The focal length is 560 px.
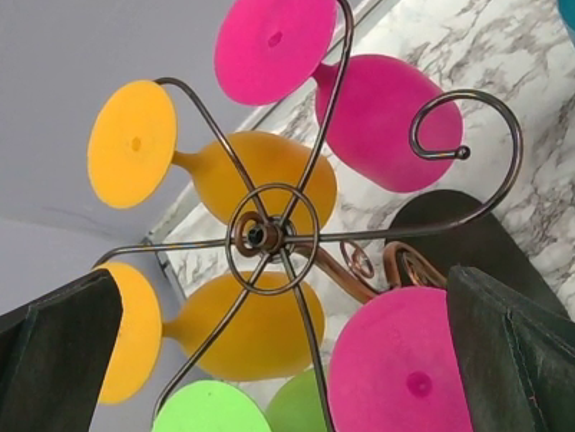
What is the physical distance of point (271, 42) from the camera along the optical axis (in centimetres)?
28.5

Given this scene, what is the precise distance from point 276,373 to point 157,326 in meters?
0.14

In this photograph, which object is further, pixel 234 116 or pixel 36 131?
pixel 234 116

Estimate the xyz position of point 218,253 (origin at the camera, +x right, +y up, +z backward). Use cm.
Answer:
(-8.8, -4.8, -73.2)

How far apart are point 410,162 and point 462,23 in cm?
31.1

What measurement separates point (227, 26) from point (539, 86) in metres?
0.36

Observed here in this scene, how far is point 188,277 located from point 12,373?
66.5 centimetres

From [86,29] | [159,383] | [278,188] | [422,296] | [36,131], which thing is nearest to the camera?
[422,296]

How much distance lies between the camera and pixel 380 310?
22.4 cm

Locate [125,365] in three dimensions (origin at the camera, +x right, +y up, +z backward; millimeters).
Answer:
(-84, -78, -296)

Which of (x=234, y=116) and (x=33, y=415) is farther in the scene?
(x=234, y=116)

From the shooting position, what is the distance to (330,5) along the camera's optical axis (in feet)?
0.86

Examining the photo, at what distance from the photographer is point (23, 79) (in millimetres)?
561

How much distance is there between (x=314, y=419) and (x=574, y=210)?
1.076 ft

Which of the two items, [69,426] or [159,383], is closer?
[69,426]

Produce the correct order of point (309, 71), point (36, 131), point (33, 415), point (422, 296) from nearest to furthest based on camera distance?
point (33, 415) → point (422, 296) → point (309, 71) → point (36, 131)

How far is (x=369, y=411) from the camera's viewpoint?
219 mm

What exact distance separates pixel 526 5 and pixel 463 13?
6.6cm

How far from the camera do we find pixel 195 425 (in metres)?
0.26

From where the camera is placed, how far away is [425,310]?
0.703ft

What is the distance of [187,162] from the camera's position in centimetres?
36.1

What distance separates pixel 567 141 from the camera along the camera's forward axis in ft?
1.68

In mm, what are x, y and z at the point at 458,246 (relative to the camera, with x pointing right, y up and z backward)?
(164, -29, -535)
